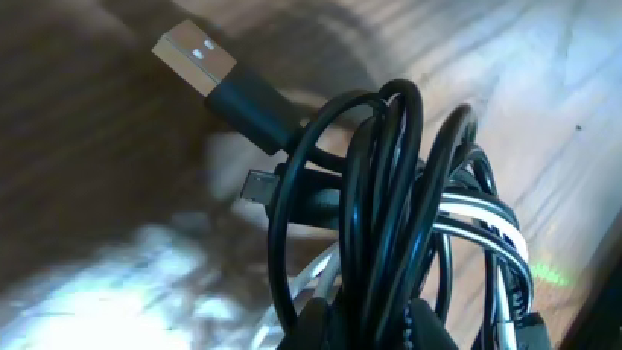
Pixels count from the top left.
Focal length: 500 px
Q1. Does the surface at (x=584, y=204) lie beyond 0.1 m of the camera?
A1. Yep

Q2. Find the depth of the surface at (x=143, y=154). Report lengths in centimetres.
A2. About 10.5 cm.

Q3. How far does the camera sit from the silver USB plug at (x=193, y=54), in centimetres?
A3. Roughly 9.7 cm.

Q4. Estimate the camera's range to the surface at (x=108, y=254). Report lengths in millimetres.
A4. Around 106 mm.

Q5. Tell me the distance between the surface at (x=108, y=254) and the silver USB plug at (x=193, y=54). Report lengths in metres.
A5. Just about 0.044 m.

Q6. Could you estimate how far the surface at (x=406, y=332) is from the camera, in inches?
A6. 3.2 in or so.

